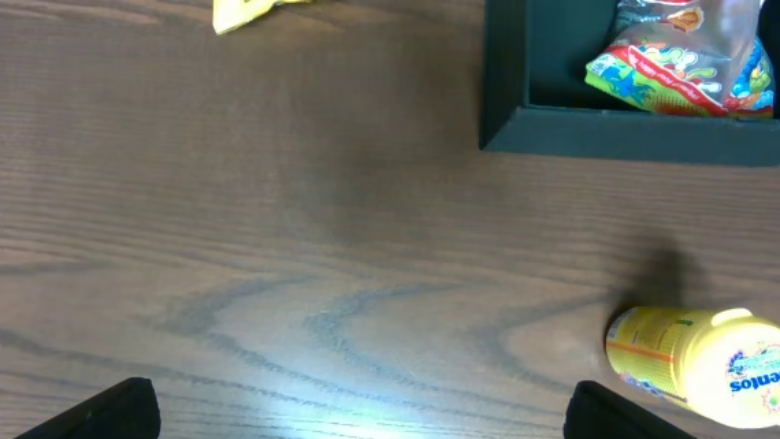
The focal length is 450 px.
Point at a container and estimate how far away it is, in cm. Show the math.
Position in the image: (705, 357)
Endpoints: (698, 413), (700, 310)
Size in the image = sqrt((700 - 698)^2 + (413 - 310)^2) = 103 px
Actual size ≈ 5.1 cm
Distance = focal length * actual size / size in the image = 450 * 5.1 / 103 = 22.3 cm
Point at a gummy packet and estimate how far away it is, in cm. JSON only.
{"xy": [684, 63], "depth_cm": 26.7}
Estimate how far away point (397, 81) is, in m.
0.320
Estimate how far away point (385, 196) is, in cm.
31.3
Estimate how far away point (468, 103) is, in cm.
31.7
